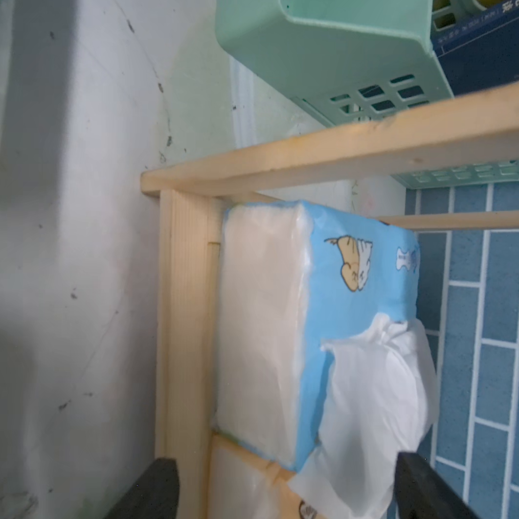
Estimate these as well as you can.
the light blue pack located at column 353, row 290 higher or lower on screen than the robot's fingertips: higher
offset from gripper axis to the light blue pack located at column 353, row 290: right by 3 centimetres and up by 2 centimetres
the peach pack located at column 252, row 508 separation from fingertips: 6 centimetres
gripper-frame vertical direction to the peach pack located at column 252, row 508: down
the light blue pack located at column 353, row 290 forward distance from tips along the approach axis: 7 centimetres
